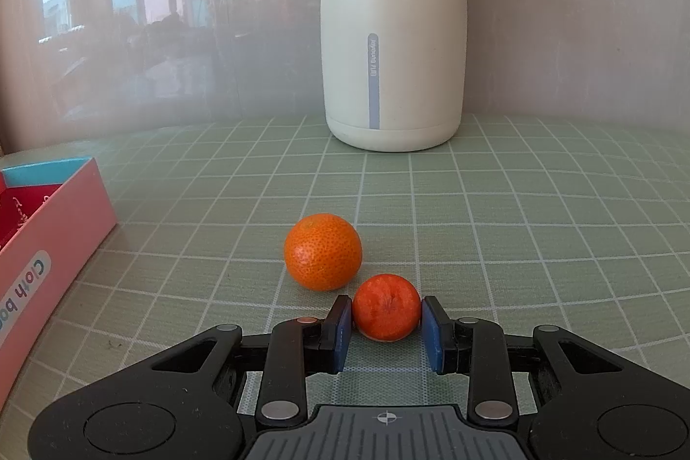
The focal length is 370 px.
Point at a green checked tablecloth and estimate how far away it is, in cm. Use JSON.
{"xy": [534, 251], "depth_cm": 20.4}
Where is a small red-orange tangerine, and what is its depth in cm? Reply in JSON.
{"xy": [386, 305], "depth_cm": 14.0}
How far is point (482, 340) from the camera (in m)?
0.09
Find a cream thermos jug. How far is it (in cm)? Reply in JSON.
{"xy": [392, 27], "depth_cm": 24.5}
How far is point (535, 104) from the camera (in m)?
0.40
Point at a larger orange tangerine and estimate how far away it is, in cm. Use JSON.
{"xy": [323, 251], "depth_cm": 16.6}
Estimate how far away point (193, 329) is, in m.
0.16
